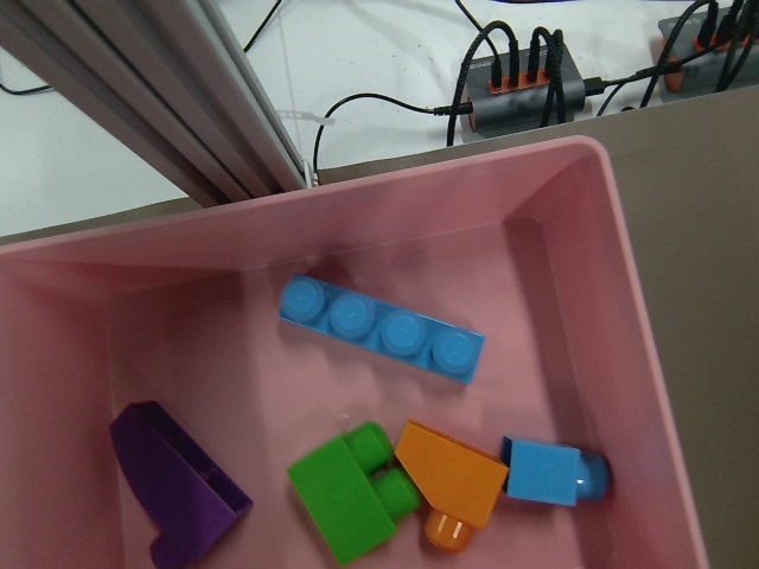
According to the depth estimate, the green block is 12 in from the camera.
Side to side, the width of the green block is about 2 in.
